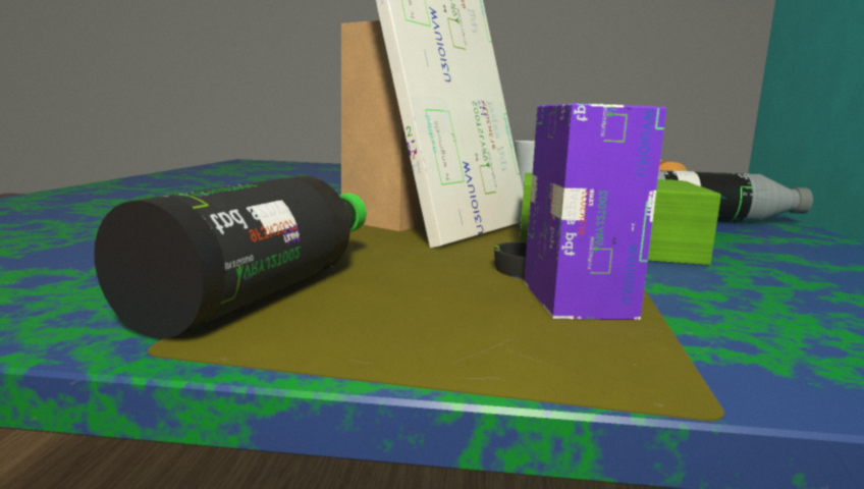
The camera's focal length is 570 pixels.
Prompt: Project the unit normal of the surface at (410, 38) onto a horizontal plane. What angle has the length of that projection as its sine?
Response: 72°

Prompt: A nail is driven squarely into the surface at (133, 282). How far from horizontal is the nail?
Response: 0°

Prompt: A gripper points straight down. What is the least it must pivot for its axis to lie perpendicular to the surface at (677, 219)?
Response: 90°

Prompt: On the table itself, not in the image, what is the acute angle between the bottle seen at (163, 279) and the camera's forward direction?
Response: 20°

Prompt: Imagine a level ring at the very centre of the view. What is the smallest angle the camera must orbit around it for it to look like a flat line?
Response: 13°

